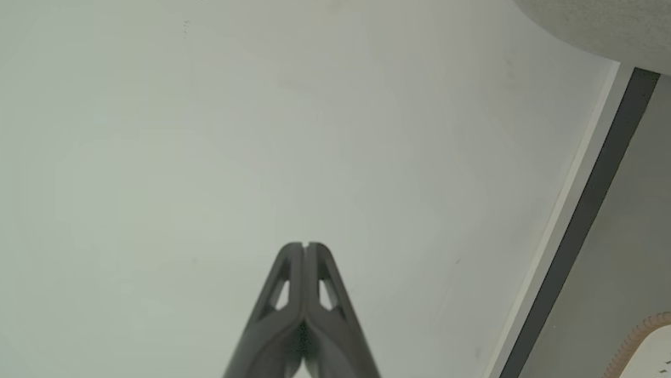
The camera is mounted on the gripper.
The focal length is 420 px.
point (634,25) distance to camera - 261 mm
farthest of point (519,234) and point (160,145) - point (519,234)
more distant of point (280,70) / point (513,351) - point (513,351)
